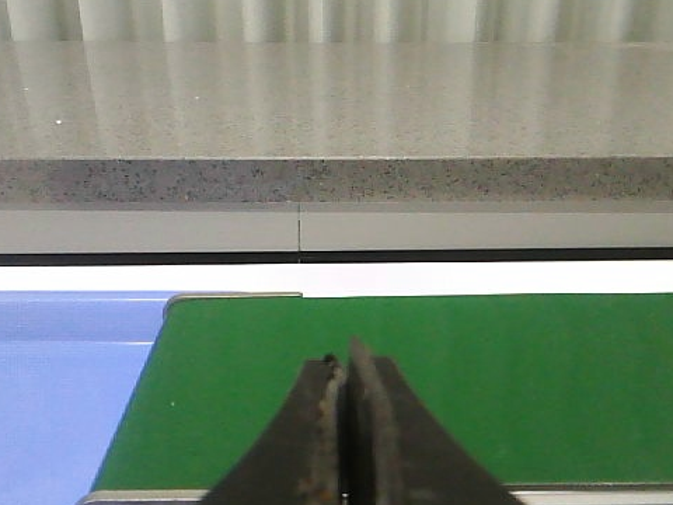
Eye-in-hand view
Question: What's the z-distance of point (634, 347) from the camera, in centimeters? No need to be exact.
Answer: 34 cm

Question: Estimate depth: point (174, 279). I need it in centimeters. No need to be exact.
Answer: 56 cm

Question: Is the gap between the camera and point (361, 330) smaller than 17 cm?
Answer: No

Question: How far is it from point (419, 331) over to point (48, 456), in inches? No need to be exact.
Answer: 8 in

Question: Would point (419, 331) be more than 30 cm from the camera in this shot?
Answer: Yes

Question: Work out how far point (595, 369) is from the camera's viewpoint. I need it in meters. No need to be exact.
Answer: 0.33 m

